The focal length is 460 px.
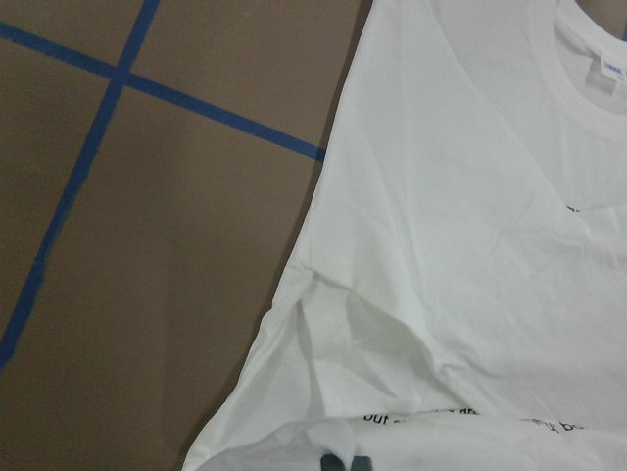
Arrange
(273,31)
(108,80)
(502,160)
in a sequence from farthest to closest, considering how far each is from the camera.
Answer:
(502,160) → (273,31) → (108,80)

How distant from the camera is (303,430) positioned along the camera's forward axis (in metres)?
0.23

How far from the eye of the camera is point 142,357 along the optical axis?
0.977 ft

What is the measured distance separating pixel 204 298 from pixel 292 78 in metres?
0.17

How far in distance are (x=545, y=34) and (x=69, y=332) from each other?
0.45m

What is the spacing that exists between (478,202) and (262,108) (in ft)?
0.61

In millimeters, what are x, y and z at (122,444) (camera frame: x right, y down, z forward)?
(-122, 131, 289)

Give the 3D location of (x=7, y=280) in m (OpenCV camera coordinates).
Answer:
(-0.192, 0.026, 0.284)

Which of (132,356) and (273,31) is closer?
(132,356)

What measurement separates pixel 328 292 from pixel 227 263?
75 mm

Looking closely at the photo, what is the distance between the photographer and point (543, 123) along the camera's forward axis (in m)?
0.39

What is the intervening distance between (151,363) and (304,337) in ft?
0.34

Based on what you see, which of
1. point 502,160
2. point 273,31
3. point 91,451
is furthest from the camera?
point 502,160

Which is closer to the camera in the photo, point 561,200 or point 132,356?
point 132,356

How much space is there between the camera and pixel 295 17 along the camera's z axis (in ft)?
1.15

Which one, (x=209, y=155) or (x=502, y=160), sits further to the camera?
(x=502, y=160)

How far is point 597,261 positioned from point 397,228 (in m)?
0.18

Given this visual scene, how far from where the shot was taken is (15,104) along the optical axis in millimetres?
295

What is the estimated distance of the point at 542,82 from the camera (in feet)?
1.30

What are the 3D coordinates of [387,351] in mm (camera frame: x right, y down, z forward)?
(54, 84, 335)

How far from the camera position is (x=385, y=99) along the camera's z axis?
35.9cm

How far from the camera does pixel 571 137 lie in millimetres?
397

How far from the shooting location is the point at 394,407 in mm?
330
